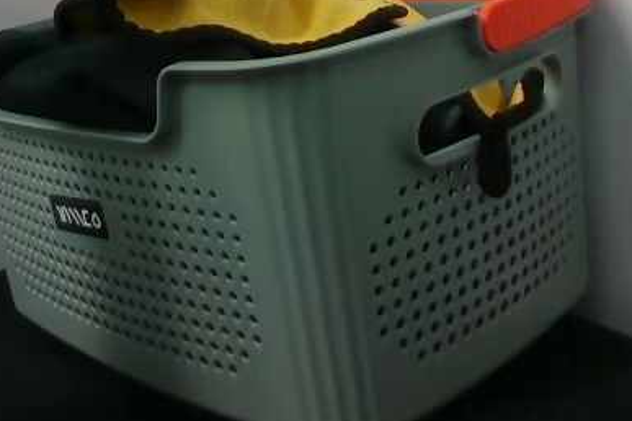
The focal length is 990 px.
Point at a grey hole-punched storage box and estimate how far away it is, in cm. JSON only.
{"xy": [309, 278], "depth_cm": 43.4}
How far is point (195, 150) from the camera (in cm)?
44.6
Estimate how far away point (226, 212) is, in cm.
44.7
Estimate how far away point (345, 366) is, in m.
0.444
